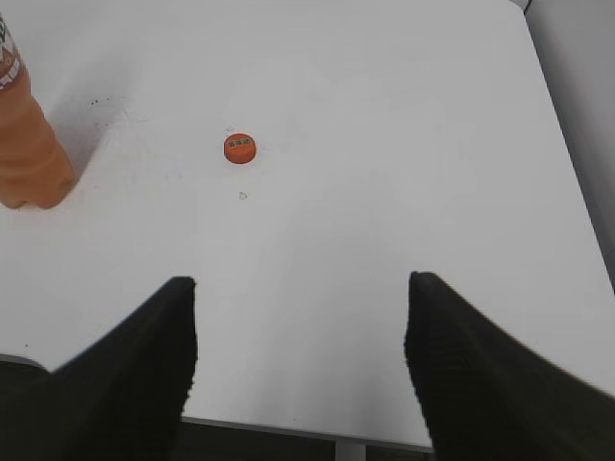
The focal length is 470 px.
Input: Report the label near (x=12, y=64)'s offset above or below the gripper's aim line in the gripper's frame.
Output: up by 3.5 cm
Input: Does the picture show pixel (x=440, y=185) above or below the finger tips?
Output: above
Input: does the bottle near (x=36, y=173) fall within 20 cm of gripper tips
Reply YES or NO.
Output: NO
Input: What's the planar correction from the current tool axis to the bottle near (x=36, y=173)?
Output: left by 20.2 cm, then down by 5.1 cm
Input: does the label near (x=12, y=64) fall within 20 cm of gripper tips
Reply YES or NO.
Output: NO
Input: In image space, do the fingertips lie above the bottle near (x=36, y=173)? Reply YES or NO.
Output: NO
